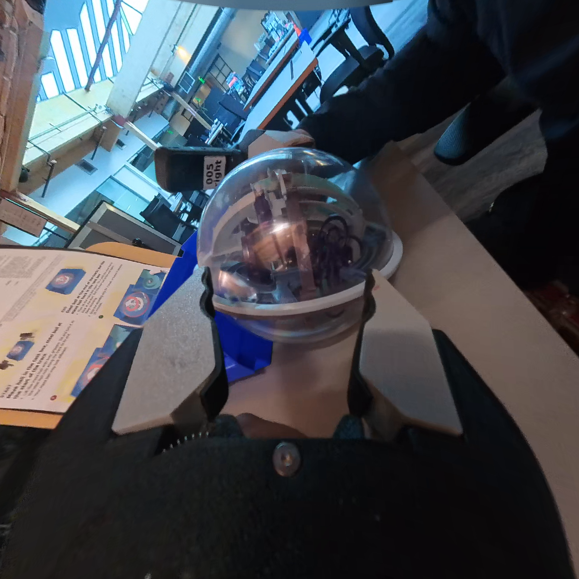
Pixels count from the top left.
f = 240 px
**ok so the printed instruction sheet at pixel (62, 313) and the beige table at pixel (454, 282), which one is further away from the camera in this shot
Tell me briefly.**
I'd go with the printed instruction sheet.

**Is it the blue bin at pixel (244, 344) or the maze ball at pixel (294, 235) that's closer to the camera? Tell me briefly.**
Going with the maze ball.

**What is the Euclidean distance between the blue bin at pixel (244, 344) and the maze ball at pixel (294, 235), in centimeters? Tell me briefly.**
Somewhere around 16.1 centimeters.

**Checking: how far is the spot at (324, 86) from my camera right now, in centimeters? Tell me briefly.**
195.3 centimeters.

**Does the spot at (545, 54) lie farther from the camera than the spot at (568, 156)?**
No.

